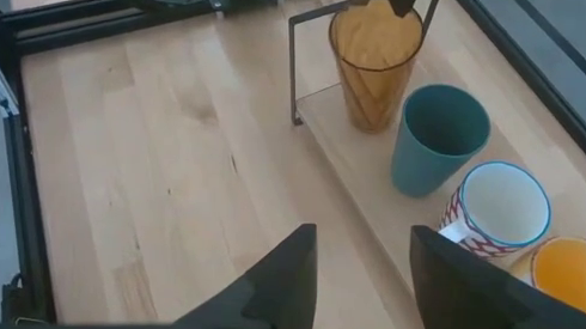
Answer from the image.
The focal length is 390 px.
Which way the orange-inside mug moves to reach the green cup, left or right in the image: left.
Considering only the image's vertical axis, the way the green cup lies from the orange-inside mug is up.
